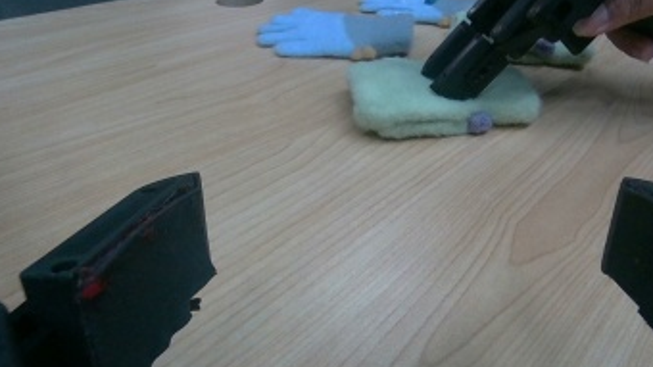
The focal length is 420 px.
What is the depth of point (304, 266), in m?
0.163
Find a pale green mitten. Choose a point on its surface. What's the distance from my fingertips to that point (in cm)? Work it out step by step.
Where the fingertips would meet: at (402, 204), depth ≈ 11.4 cm
Pale green mitten: at (392, 104), depth ≈ 22.6 cm
Forward = object depth − fingertip depth = 22.6 − 11.4 = 11.2 cm
Right of the fingertips ≈ 0.4 cm
Down from the fingertips ≈ -4.7 cm
Straight-line distance = √(forward² + right² + down²) = √(11.2² + 0.4² + (-4.7)²) = 12.2 cm
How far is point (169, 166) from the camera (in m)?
0.211
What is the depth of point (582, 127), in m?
0.254
